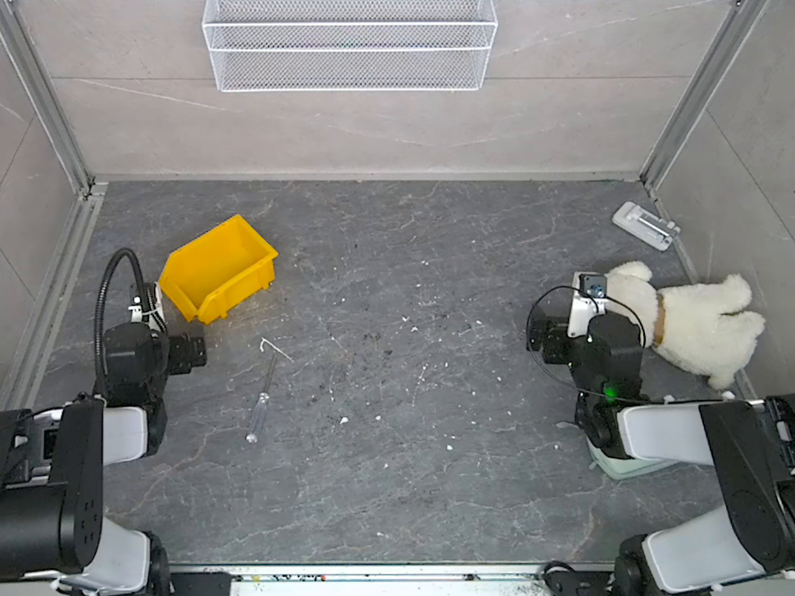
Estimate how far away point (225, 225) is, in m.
1.058
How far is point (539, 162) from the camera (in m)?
1.245
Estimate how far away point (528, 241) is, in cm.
113.6
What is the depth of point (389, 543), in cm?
80.1
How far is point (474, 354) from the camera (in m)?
0.979
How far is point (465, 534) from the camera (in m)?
0.808
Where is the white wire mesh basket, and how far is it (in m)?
(294, 42), 1.029 m
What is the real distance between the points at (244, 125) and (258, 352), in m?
0.455
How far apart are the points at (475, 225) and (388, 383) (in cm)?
37.7
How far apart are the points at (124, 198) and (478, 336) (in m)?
0.742
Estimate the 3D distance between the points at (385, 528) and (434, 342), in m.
0.300
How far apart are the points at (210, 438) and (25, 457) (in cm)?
40.8
